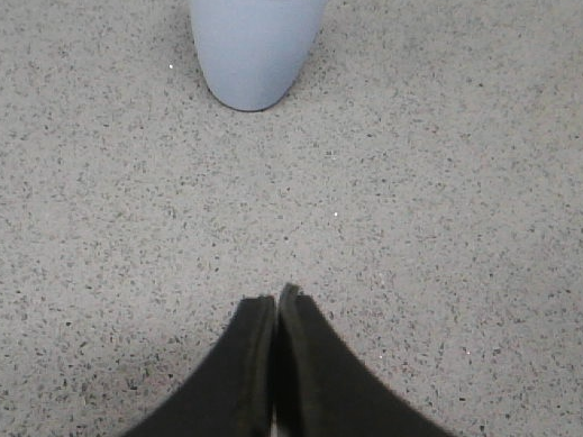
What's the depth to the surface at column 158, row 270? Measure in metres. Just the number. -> 0.294
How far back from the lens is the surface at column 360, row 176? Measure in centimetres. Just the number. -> 34.1
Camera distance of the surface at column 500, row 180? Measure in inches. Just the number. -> 14.0
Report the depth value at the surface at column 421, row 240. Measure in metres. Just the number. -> 0.327
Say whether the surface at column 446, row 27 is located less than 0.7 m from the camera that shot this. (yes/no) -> yes
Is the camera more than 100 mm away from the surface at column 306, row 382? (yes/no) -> no
